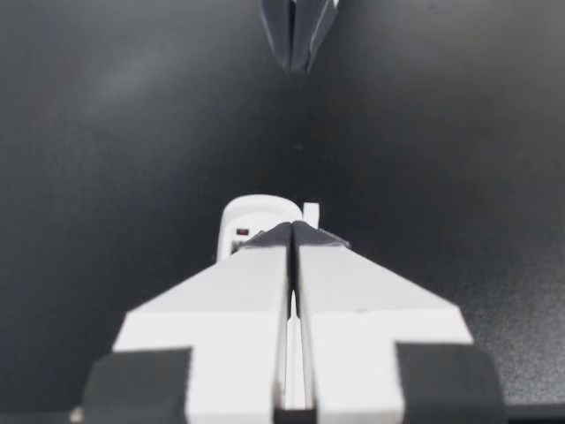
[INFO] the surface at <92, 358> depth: 291 mm.
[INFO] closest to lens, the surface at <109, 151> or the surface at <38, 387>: The surface at <38, 387>.
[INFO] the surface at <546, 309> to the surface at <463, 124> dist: 127 mm.
